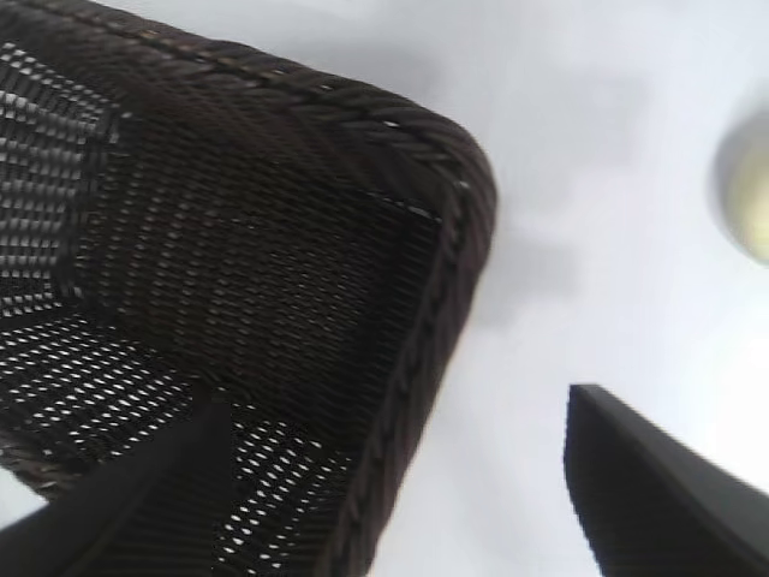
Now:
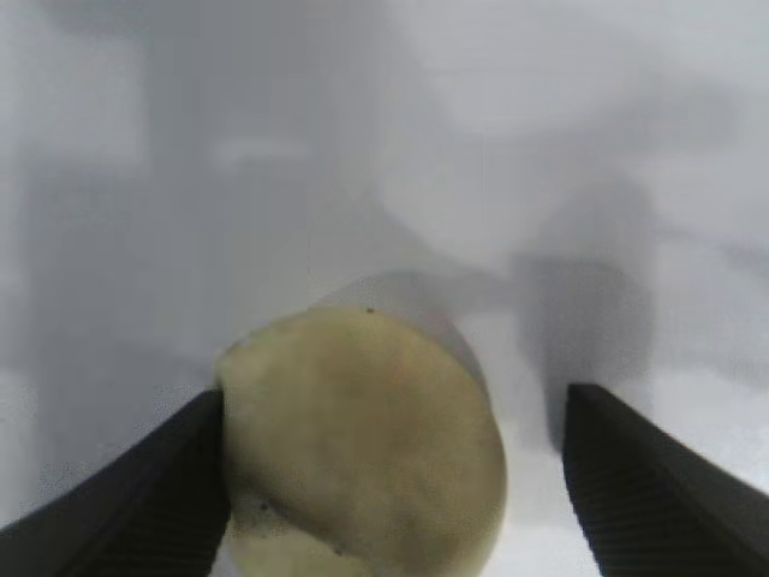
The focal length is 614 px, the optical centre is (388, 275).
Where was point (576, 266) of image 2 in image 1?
out of view
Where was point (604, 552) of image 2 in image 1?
on the gripper
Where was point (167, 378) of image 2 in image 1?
[673, 132]
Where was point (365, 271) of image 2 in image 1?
out of view
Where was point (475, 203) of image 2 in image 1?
out of view
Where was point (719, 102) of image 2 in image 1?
out of view
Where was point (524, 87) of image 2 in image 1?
out of view
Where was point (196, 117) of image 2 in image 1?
out of view
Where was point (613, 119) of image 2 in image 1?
out of view
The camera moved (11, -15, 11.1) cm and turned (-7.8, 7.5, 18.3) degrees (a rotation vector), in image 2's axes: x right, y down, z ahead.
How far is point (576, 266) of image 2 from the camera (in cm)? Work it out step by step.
In image 1: out of view, so can't triangulate
Depth by eye ≈ 12.9 cm
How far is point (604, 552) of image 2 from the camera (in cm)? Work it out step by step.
In image 1: it moves with the camera, so can't triangulate
Depth by eye ≈ 10.4 cm
